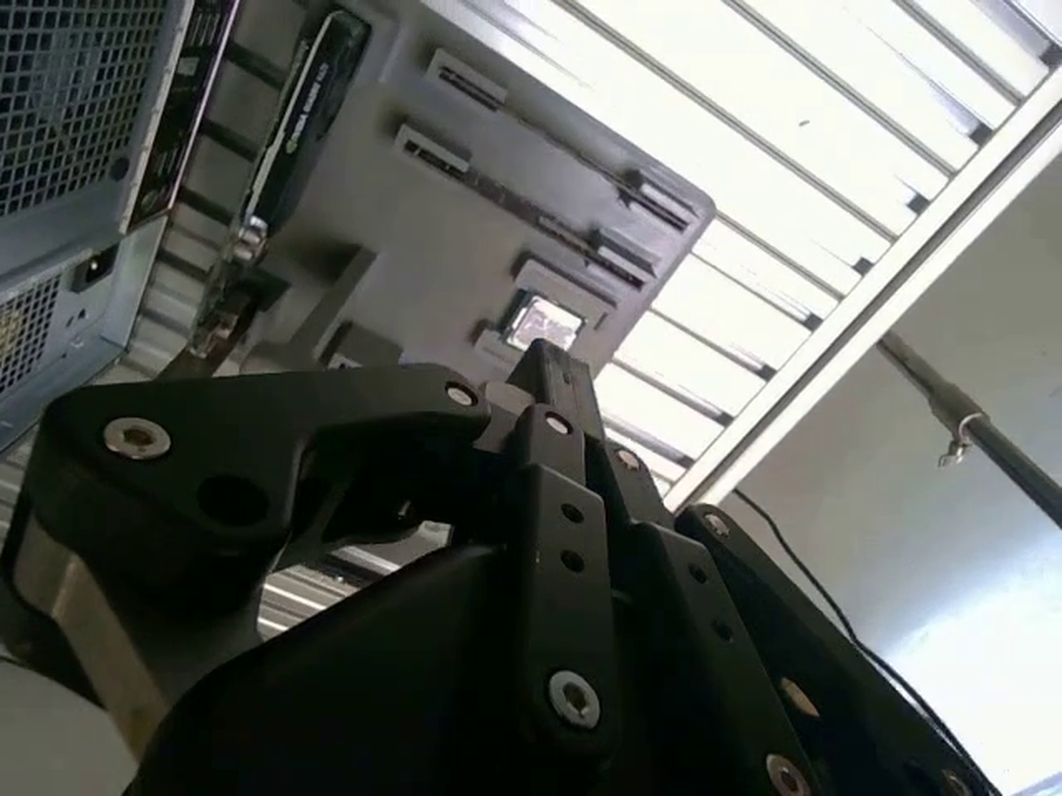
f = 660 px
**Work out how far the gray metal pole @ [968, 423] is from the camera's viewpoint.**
~19.8 inches

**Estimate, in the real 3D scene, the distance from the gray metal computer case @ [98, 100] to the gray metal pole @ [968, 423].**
~22.7 inches

